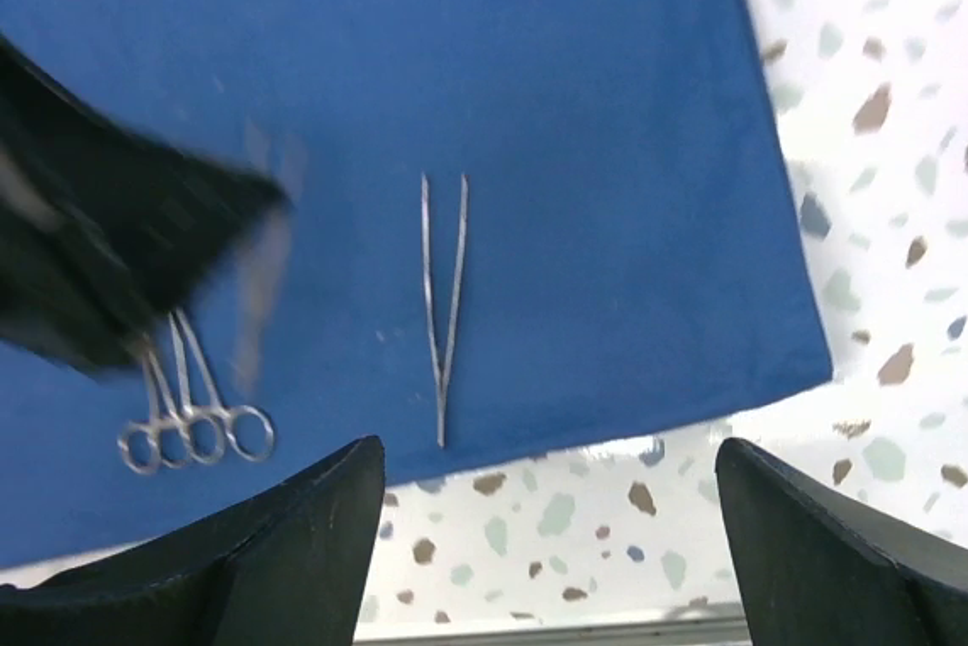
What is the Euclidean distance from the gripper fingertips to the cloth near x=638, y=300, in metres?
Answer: 0.186 m.
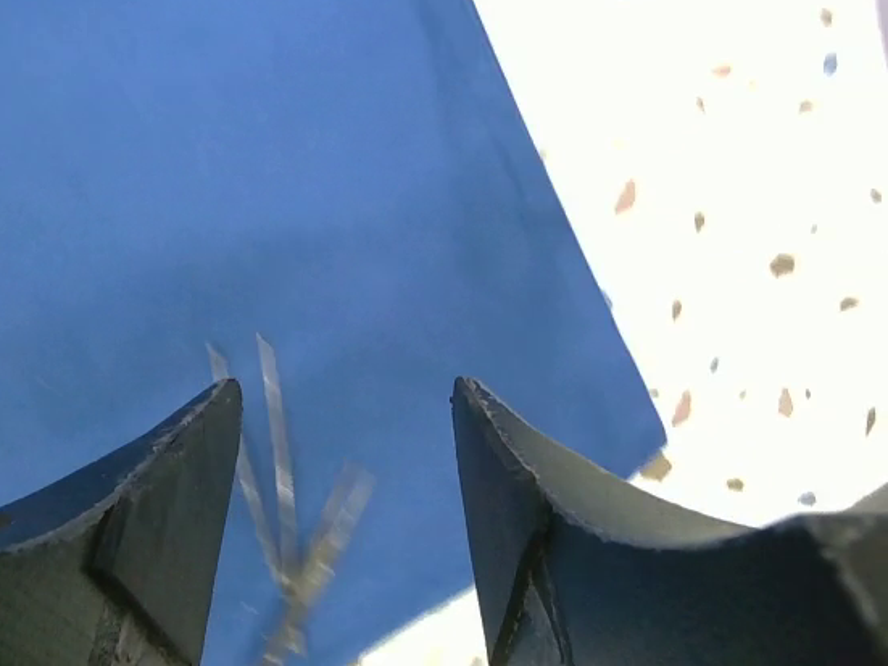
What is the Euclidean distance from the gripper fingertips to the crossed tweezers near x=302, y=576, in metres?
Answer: 0.157 m.
